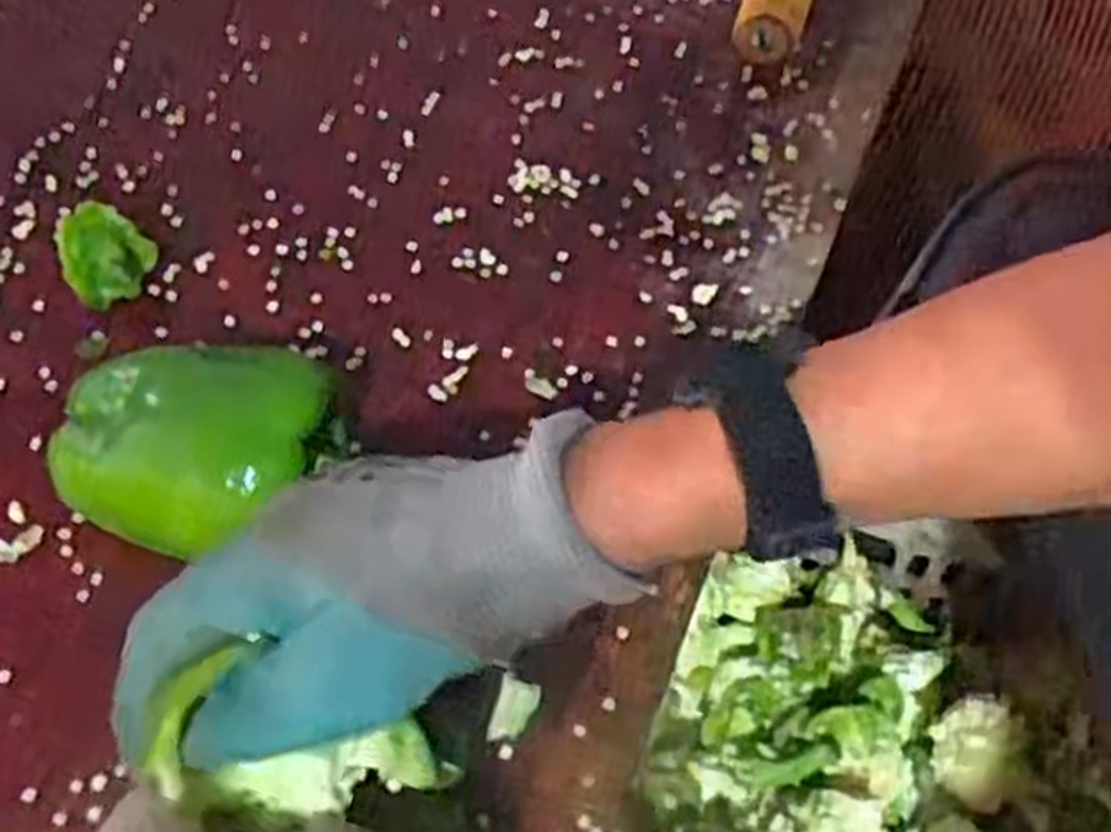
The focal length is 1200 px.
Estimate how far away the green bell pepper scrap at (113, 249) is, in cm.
49.0
